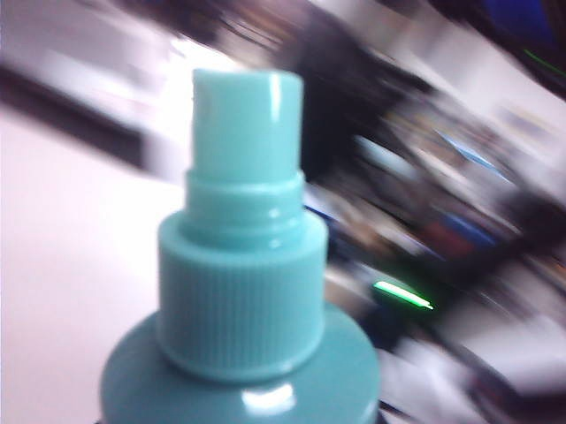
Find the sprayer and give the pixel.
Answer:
[240,292]

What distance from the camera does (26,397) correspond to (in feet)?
0.71

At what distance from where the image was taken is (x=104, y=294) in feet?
0.98

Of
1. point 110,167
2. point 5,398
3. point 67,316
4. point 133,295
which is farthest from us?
point 110,167

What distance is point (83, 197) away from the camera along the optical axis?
35.6cm

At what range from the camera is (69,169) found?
0.37m

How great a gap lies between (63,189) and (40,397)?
0.18 meters

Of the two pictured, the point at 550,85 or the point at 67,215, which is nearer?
the point at 550,85

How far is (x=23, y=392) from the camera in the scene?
0.22 m

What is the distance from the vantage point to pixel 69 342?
254 millimetres

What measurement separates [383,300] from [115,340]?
0.25 metres

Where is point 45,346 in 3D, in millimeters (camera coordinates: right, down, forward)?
(-147, 80, 242)

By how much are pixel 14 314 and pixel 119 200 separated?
0.523 feet

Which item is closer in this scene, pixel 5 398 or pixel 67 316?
pixel 5 398

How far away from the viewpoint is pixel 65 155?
1.245 feet

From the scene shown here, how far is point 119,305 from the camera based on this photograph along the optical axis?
30.0 cm

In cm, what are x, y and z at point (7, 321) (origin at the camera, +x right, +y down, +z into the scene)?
(-16.7, 6.5, 23.8)

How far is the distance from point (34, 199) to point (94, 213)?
4.6 centimetres
